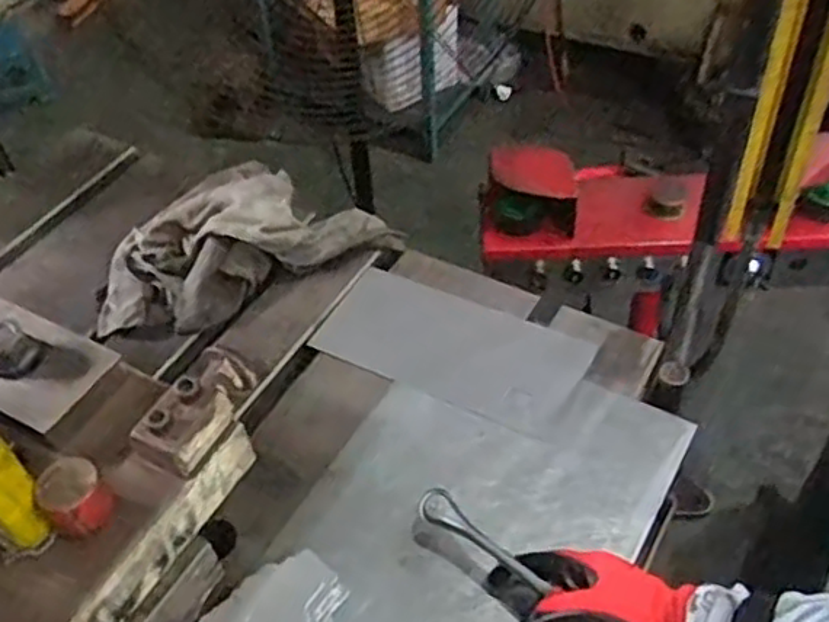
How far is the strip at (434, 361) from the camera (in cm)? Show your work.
Opposite edges: (339, 302), (571, 393)
Real span: about 24.0 cm
Apparent span = sqrt((571 - 339)^2 + (393 - 302)^2) = 249 px
Focal length: about 850 px
Depth = focal length * real span / apparent span = 850 * 24.0 / 249 = 81.9 cm
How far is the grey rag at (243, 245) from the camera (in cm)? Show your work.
Opposite edges: (94, 335), (383, 220)
Real span: about 32.9 cm
Apparent span = sqrt((383 - 94)^2 + (335 - 220)^2) = 311 px
Depth = focal length * real span / apparent span = 850 * 32.9 / 311 = 89.9 cm
